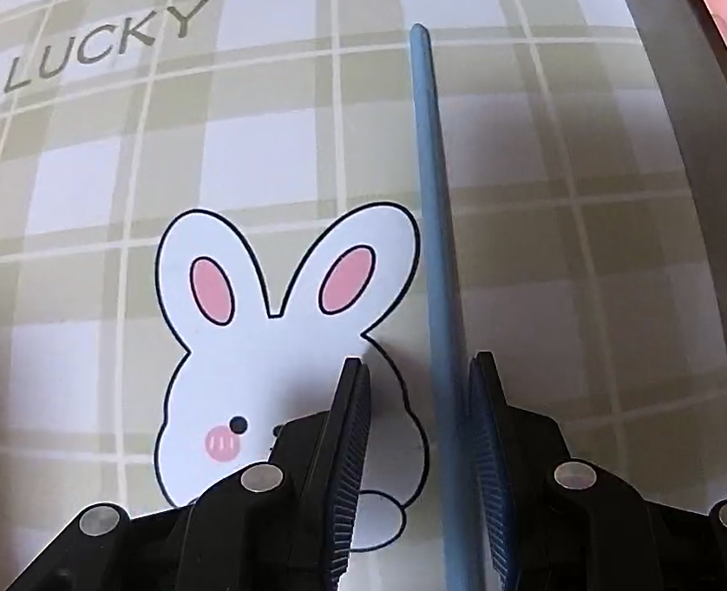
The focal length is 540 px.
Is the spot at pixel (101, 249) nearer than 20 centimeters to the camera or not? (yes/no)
Yes
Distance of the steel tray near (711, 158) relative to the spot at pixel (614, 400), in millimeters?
73 millimeters
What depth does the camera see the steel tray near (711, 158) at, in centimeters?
12.3 centimeters
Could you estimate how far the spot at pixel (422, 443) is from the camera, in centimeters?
12.8 centimeters
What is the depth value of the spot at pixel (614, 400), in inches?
5.0 inches
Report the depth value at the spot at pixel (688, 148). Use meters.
0.138 meters
